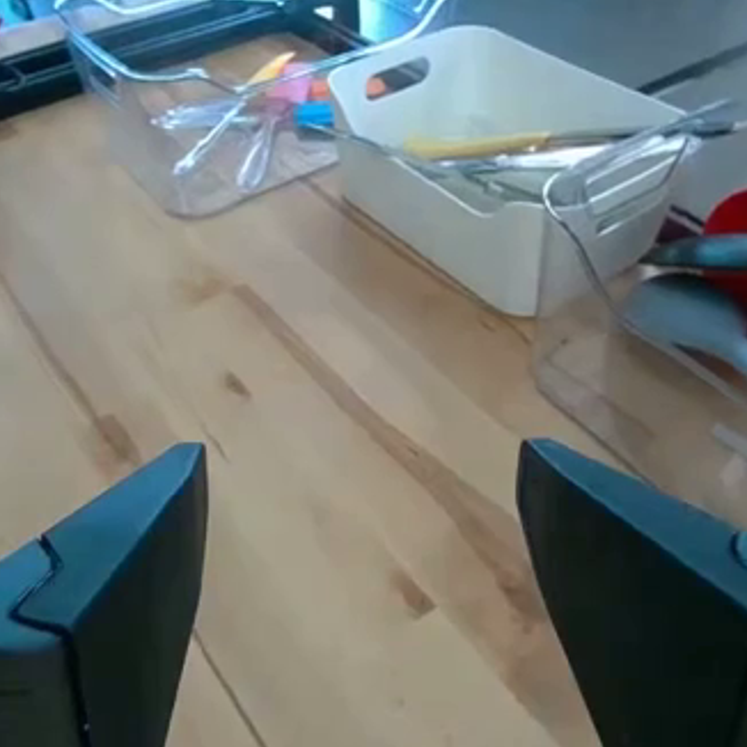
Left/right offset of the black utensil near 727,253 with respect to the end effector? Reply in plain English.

In the left-right direction, the black utensil near 727,253 is displaced from the claw by 0.186 m to the right.

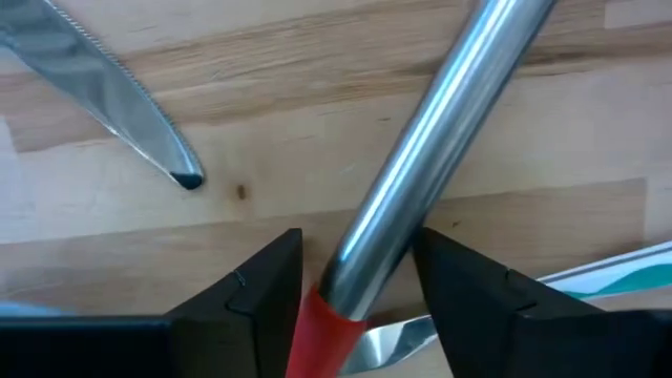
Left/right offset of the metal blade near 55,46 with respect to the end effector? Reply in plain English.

In the left-right direction, the metal blade near 55,46 is displaced from the claw by 0.095 m to the left.

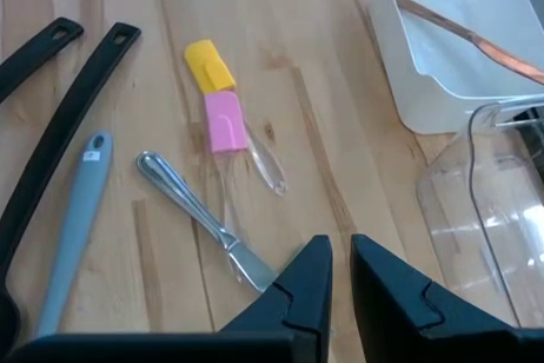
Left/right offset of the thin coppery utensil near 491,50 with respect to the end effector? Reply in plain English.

In the left-right direction, the thin coppery utensil near 491,50 is displaced from the claw by 0.170 m to the right.

